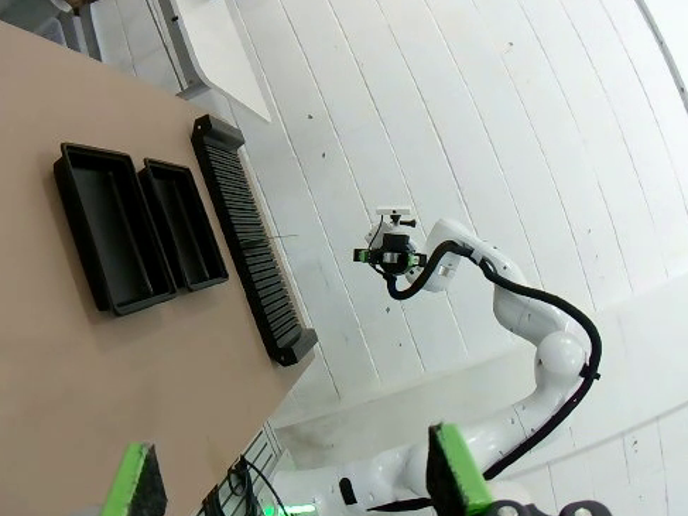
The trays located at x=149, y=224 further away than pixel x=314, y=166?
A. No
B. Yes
A. No
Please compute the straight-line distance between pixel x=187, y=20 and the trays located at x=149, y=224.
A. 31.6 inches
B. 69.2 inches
A. 31.6 inches
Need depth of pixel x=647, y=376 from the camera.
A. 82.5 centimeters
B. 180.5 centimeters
B. 180.5 centimeters
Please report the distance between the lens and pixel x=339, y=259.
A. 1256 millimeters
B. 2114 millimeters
B. 2114 millimeters
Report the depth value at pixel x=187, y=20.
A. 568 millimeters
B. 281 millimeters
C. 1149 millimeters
C. 1149 millimeters
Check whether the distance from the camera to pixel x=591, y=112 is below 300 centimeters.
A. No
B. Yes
B. Yes
